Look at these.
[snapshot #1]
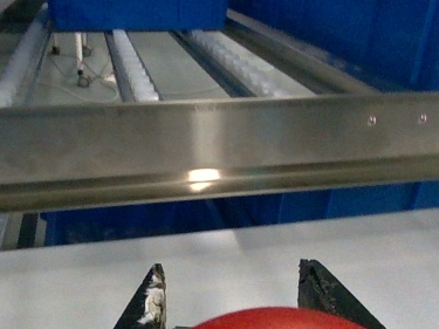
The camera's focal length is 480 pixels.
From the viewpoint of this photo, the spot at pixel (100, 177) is 16.5 inches away.
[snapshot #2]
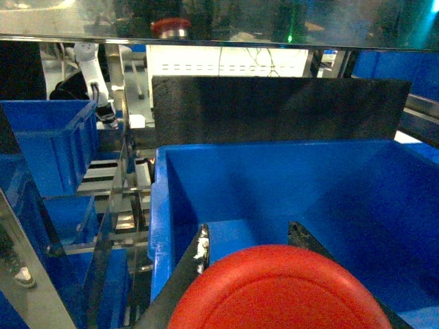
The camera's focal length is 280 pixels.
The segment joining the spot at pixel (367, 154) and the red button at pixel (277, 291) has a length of 22.2 inches.
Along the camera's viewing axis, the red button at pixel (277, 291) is 2.4 inches out.
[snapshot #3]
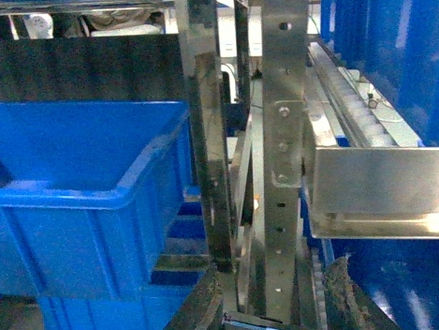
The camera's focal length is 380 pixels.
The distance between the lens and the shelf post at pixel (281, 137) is 19.3 inches.
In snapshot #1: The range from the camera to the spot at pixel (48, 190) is 16.2 inches.
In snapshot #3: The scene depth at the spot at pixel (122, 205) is 15.8 inches.
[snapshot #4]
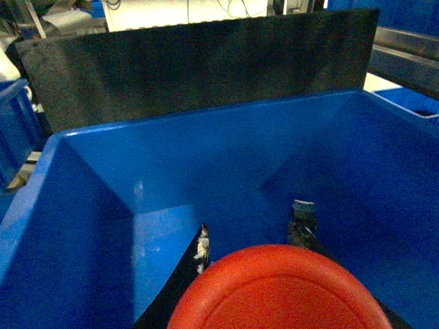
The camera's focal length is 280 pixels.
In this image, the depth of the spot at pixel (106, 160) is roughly 15.4 inches.
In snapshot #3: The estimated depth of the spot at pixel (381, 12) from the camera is 20.1 inches.
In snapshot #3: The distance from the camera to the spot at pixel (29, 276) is 18.8 inches.
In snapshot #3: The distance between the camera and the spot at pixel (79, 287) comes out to 18.8 inches.
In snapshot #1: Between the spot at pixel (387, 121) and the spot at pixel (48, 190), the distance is 12.9 inches.
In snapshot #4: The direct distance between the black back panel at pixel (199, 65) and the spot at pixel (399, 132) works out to 11.3 inches.
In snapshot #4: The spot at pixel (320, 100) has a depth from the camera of 17.0 inches.
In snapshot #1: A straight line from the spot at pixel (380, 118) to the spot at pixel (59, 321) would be 14.0 inches long.
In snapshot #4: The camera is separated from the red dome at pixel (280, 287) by 2.6 inches.
